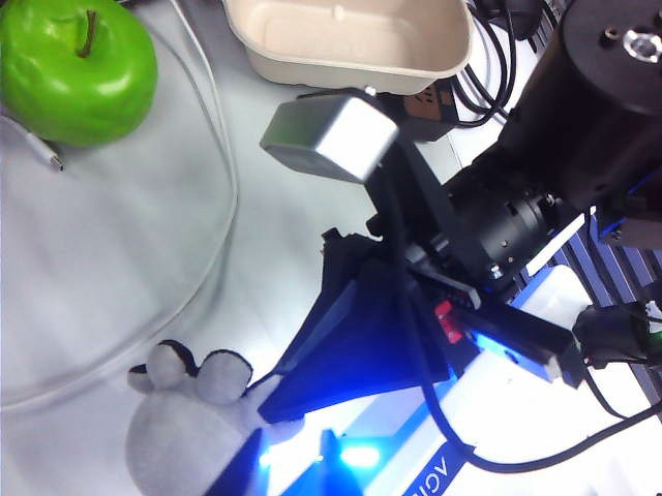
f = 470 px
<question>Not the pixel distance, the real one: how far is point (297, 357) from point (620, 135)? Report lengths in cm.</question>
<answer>15.3 cm</answer>
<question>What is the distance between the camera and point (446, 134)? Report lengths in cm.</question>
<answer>48.0 cm</answer>
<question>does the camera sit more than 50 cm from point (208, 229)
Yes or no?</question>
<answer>no</answer>
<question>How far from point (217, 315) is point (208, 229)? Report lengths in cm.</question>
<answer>5.9 cm</answer>
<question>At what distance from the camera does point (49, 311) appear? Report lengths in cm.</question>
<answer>25.9 cm</answer>
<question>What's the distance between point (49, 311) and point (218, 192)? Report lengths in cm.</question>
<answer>12.7 cm</answer>
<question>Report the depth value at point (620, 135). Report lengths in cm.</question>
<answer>16.8 cm</answer>
